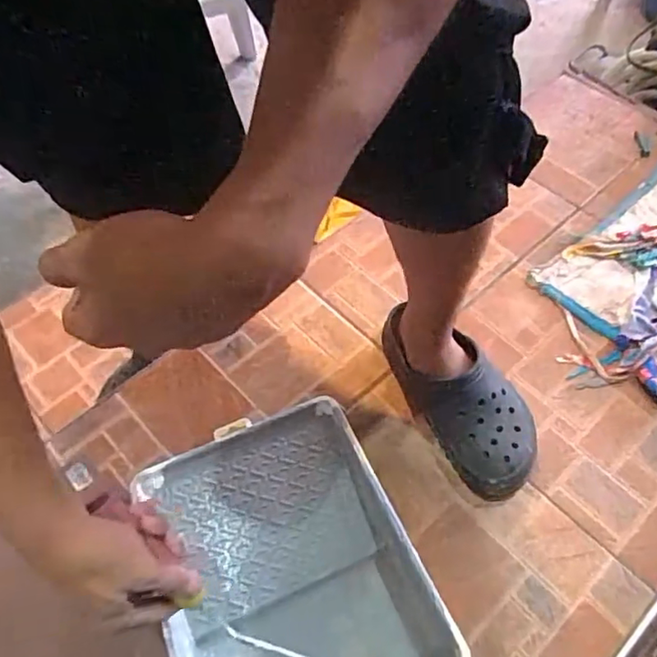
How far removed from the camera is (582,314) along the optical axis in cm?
77.3

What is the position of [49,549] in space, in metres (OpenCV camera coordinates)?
(-0.172, 0.141, 0.387)

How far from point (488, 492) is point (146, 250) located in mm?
492

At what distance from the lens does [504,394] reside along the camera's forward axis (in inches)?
26.31

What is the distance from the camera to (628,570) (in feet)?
1.95

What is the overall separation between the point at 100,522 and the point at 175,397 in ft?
1.18

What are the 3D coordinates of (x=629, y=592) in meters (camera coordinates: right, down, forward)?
(0.329, 0.289, 0.583)

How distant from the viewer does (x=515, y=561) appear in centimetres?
61.4

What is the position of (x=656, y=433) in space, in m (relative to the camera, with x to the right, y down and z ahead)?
(0.412, 0.132, 0.676)

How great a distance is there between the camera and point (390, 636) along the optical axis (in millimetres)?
577

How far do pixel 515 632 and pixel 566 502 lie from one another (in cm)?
15.7

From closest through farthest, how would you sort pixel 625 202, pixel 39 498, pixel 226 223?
1. pixel 226 223
2. pixel 39 498
3. pixel 625 202

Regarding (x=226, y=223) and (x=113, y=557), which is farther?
(x=113, y=557)

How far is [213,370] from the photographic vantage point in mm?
787

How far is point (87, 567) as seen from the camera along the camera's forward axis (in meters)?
0.39

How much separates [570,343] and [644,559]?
0.29 m

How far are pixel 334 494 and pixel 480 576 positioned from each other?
18.4 centimetres

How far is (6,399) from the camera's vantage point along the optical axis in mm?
402

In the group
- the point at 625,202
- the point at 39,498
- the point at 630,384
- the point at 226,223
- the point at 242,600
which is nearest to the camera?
the point at 226,223

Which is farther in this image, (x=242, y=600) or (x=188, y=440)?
(x=188, y=440)

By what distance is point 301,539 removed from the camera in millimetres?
629

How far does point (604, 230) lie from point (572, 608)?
1.756ft

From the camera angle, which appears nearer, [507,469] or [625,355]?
[507,469]
